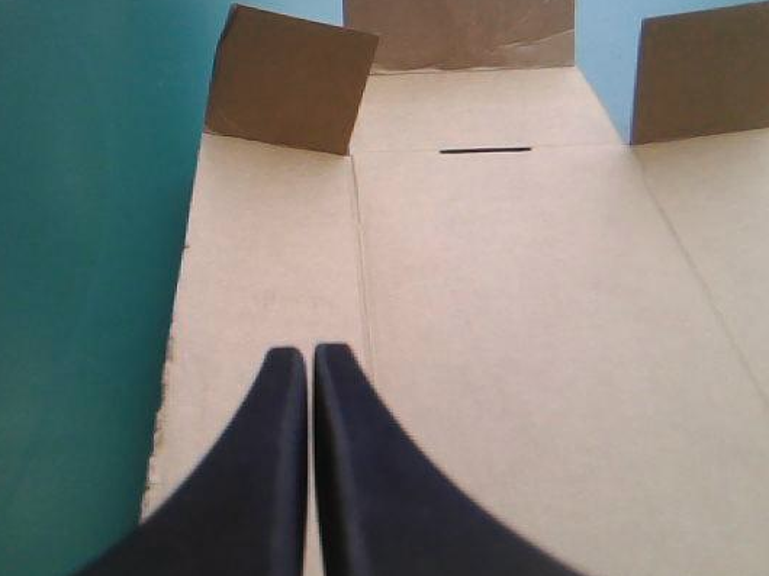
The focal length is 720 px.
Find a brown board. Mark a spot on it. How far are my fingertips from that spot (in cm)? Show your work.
Where the fingertips would meet: pixel (311, 397), depth ≈ 12.0 cm
Brown board: pixel (705, 60), depth ≈ 45.1 cm
Forward = object depth - fingertip depth = 45.1 - 12.0 = 33.1 cm
Right of the fingertips ≈ 25.0 cm
Down from the fingertips ≈ -12.5 cm
Straight-line distance = sqrt(forward^2 + right^2 + down^2) = sqrt(33.1^2 + 25.0^2 + (-12.5)^2) = 43.3 cm
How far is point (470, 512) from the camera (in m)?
0.071
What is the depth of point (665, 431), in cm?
31.9
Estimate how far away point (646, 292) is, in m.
0.378
